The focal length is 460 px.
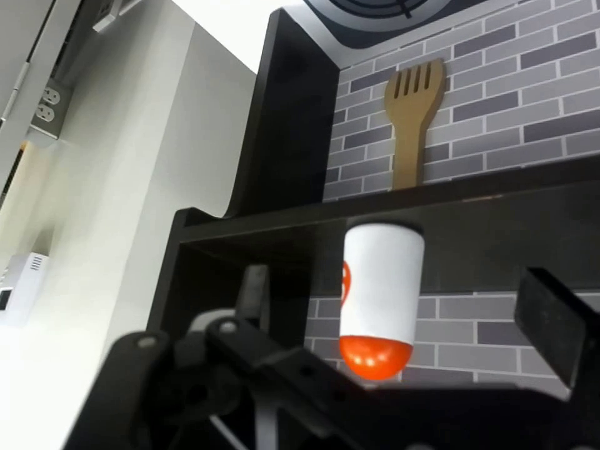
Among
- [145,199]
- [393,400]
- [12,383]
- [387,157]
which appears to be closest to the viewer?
[393,400]

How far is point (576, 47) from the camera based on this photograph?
11.03 inches

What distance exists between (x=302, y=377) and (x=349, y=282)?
0.105 m

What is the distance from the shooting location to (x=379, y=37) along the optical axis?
368 mm

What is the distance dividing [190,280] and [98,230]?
39.7 cm

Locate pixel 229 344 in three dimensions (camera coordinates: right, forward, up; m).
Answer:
(-0.017, 0.109, -0.028)

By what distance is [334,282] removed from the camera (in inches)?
11.44

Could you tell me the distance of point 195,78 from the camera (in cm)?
62.1

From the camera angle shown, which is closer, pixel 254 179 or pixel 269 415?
pixel 269 415

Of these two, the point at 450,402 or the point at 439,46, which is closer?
the point at 450,402

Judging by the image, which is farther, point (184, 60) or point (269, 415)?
point (184, 60)

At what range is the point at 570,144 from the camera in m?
0.262

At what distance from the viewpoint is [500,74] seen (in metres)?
0.308

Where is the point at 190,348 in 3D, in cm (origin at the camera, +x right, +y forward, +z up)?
(-2.7, 11.5, -3.1)

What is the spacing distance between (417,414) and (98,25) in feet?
3.325

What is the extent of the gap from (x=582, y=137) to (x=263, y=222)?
0.190m

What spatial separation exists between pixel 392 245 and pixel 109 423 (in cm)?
12.6

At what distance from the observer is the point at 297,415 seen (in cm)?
8.5

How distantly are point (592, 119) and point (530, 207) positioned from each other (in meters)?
0.147

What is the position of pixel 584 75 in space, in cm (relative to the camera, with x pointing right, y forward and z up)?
(17.0, 27.1, 8.9)

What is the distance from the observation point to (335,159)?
37.6 cm

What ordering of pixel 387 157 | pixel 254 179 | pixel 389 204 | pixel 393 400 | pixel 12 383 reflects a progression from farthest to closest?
pixel 12 383
pixel 387 157
pixel 254 179
pixel 389 204
pixel 393 400

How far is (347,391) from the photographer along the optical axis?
8.6 cm
